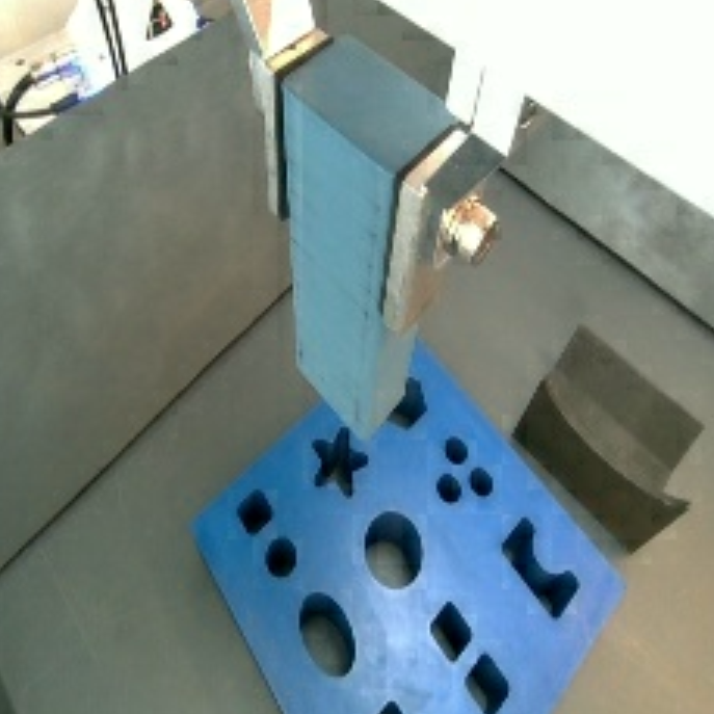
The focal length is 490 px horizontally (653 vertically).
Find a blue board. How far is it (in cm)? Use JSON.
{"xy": [459, 597], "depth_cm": 34.3}
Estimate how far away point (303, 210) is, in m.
0.146
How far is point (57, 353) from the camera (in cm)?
40.4
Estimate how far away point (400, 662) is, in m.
0.323
